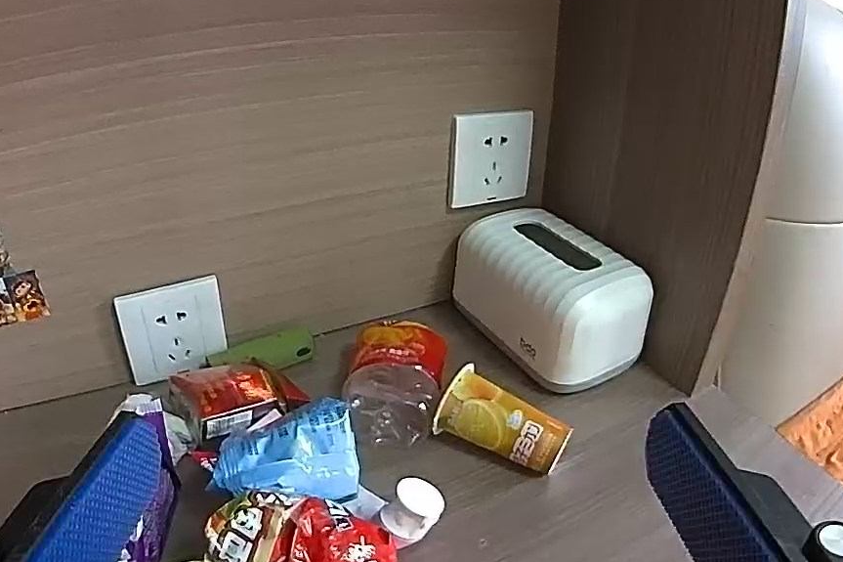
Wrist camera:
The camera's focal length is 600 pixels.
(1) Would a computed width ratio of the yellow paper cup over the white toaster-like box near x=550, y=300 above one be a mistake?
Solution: Yes
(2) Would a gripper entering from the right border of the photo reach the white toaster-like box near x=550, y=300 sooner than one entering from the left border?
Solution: Yes
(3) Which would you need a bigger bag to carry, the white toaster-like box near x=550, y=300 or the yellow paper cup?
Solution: The white toaster-like box
